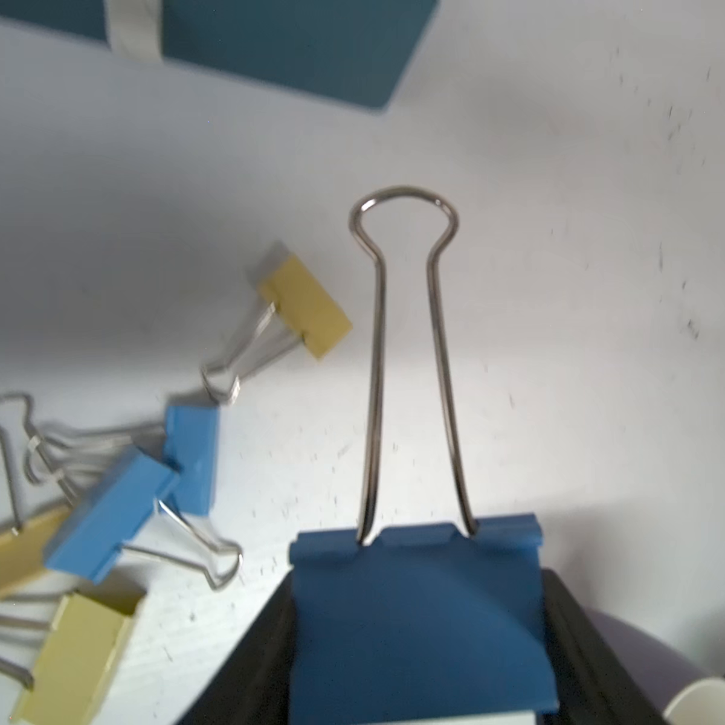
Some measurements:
Q1. In a mirror-image copy of the picture, is the yellow clip at x=291, y=290 farther left than the blue binder clip at x=420, y=610?
A1. no

Q2. A pointer held at the yellow clip at x=291, y=290 should indicate the blue binder clip at x=420, y=610. Which way in the image does it aim horizontally, left or right?
A2. right

Q3. Turn the image a quarter turn anticlockwise: which of the yellow clip at x=291, y=290 or the blue binder clip at x=420, y=610 is then nearer the right-hand edge?
A3. the blue binder clip

